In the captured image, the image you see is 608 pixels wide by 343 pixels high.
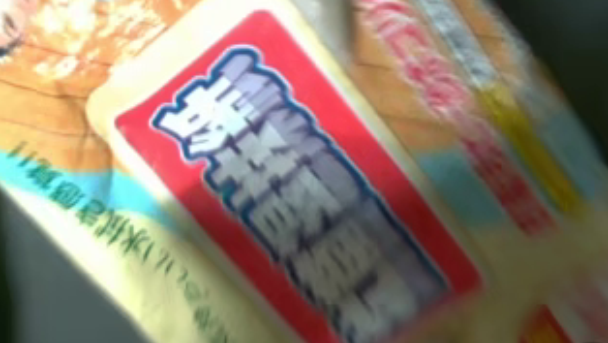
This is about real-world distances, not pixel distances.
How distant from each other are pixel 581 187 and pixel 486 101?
0.106ft

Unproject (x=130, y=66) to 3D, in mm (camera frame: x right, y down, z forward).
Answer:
(-34, -21, 121)

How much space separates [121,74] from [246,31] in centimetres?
2.6

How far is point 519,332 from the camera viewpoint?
0.502 ft

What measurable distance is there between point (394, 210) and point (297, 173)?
0.076ft

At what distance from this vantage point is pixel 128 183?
13.4 cm

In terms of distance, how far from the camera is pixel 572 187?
14.4 cm

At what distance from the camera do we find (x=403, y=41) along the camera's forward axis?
125 millimetres

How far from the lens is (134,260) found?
0.144 m

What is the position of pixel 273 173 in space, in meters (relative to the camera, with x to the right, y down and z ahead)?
(-0.007, 0.000, 0.135)

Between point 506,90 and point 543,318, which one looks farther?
point 543,318

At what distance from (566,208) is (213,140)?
0.080 metres

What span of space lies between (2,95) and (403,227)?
90 millimetres

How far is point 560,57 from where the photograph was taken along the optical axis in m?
0.187

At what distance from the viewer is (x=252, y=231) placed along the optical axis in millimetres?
140

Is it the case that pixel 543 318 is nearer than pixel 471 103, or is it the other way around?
pixel 471 103

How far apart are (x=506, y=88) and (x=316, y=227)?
0.049 m

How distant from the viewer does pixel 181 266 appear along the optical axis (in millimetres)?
144

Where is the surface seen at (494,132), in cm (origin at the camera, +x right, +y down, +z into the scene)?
(4.0, -0.8, 13.6)

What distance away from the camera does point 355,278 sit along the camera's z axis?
146 millimetres
